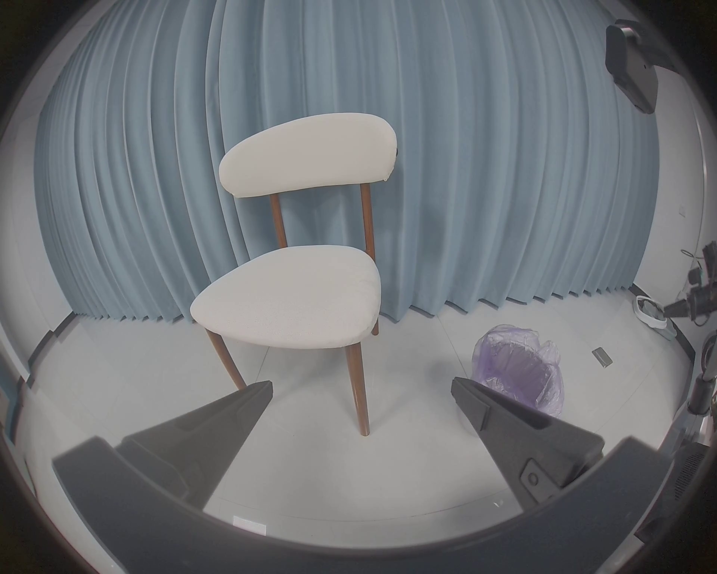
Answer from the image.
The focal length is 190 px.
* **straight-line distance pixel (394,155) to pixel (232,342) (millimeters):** 976
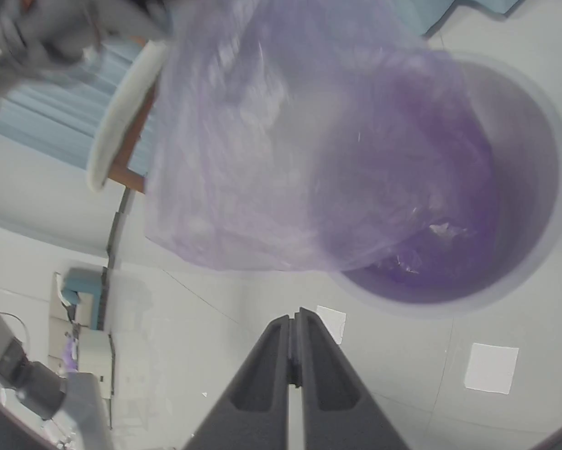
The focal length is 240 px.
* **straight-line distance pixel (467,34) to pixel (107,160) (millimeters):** 730
